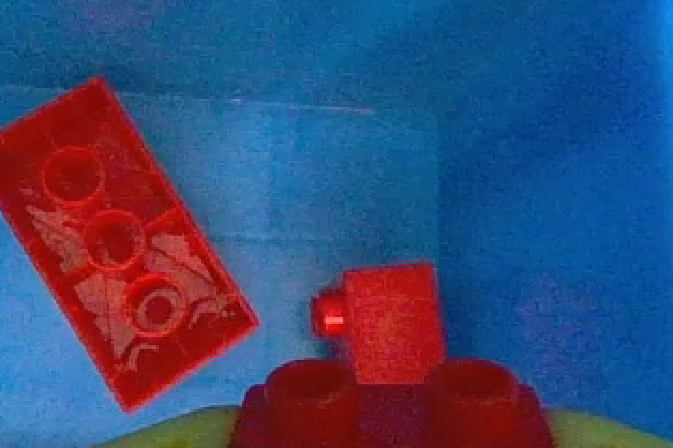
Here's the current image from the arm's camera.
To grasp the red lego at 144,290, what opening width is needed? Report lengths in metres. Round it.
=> That'd be about 0.03 metres.
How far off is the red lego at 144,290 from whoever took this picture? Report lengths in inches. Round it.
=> Depth: 7 inches.
